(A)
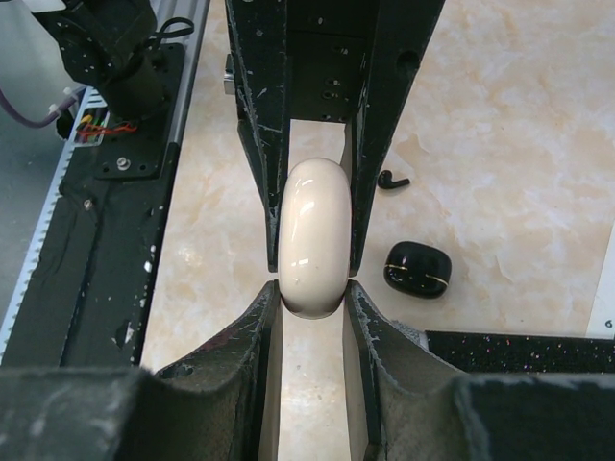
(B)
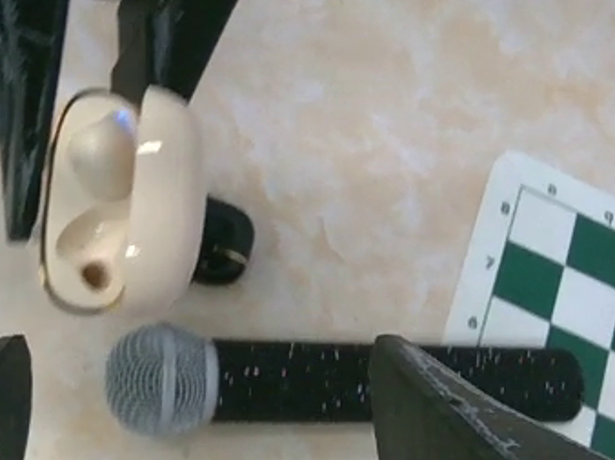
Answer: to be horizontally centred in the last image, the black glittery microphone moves right.
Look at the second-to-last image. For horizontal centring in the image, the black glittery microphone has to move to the left.
